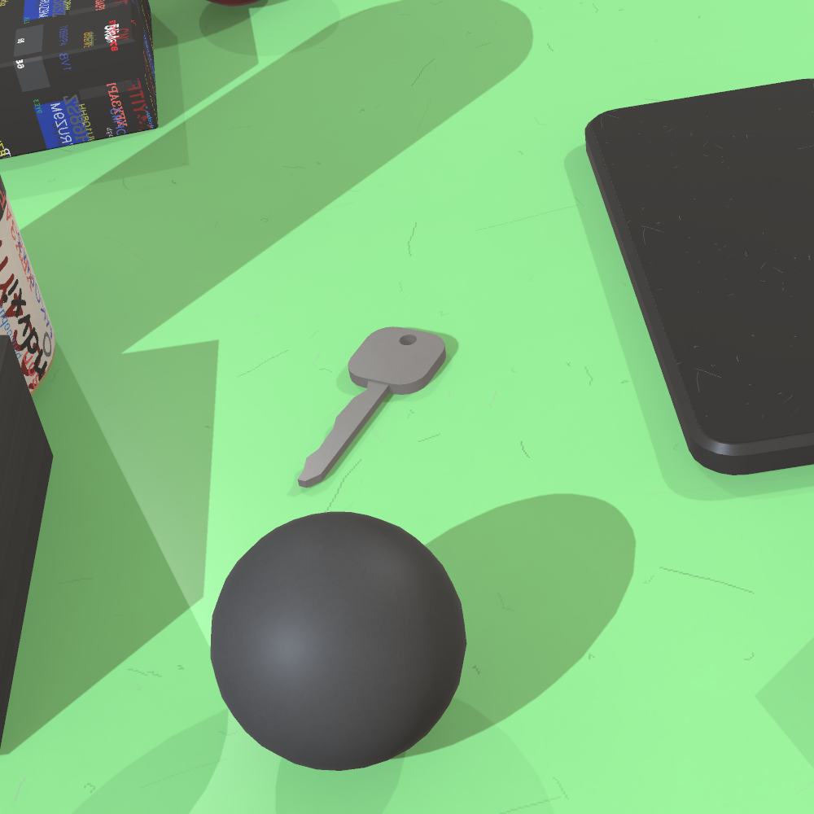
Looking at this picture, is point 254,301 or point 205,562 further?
point 254,301

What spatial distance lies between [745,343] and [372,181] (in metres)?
0.129

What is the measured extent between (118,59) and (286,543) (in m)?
0.234

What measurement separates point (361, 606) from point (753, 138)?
203 millimetres

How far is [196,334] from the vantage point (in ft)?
1.235

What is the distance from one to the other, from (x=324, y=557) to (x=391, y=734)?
0.030m

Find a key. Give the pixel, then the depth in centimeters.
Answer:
[382, 375], 34.9 centimeters

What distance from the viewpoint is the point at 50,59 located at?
1.449 feet

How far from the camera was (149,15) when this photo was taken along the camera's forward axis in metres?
0.514

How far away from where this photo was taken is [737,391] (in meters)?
0.321

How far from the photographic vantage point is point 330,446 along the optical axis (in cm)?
33.4

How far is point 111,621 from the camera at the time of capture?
1.002 feet

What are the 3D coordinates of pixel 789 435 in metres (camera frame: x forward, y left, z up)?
(0.308, -0.075, -0.005)

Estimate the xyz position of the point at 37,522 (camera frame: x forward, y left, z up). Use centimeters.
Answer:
(32.6, 7.7, -2.4)

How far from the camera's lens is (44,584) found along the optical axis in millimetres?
316

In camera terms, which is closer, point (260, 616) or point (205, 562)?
point (260, 616)

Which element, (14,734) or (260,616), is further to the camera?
(14,734)

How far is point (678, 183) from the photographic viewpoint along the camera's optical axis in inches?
15.12
